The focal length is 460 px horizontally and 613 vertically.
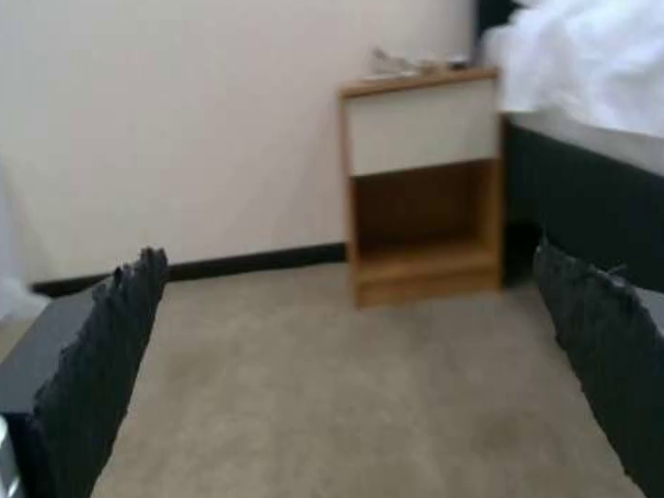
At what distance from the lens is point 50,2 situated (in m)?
1.302

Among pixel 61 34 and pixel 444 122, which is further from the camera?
pixel 61 34

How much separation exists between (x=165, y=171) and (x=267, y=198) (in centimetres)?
33.4

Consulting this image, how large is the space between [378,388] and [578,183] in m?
0.482

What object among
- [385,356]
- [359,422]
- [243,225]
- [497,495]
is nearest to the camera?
[497,495]

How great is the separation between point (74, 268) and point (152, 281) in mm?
1675

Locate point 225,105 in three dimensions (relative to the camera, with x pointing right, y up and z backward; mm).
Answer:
(-324, 329, -1390)

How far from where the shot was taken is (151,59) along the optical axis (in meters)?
1.348

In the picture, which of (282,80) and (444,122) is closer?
(444,122)

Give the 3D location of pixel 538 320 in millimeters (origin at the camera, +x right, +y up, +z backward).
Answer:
(489, -128, -1091)

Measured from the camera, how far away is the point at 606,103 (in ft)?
2.293

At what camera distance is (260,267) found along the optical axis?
1545 millimetres

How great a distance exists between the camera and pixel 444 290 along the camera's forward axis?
125.1cm

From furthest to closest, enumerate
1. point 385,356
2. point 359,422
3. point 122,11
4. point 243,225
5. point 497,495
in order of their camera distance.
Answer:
1. point 243,225
2. point 122,11
3. point 385,356
4. point 359,422
5. point 497,495

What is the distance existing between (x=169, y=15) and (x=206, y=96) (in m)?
0.193

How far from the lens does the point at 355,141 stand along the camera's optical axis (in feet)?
3.759

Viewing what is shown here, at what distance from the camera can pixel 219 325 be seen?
1.261m

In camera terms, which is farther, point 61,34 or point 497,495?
point 61,34

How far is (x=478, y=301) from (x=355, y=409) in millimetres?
469

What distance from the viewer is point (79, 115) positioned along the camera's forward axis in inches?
55.04

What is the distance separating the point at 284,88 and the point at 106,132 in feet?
1.878

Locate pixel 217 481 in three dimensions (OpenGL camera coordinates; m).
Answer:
(-0.200, -0.305, -0.780)

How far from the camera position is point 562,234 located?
3.082 ft
